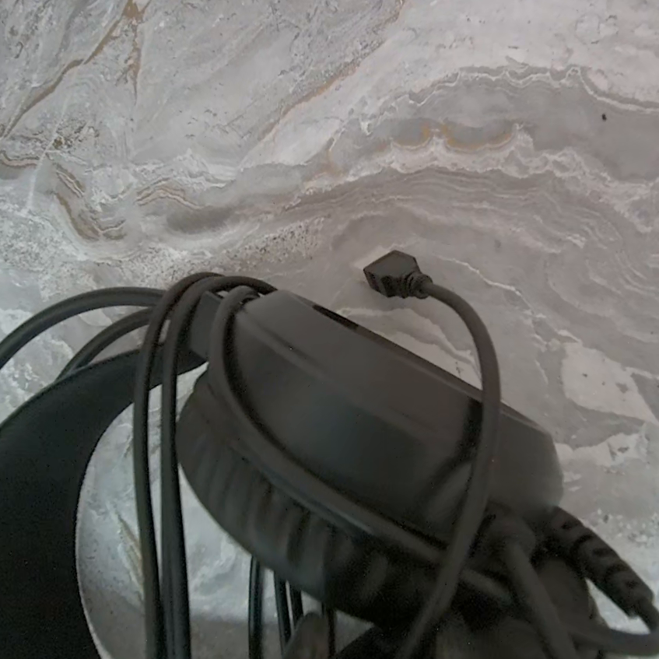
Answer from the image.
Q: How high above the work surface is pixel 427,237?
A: 0 centimeters
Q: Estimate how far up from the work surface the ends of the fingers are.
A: 10 centimeters
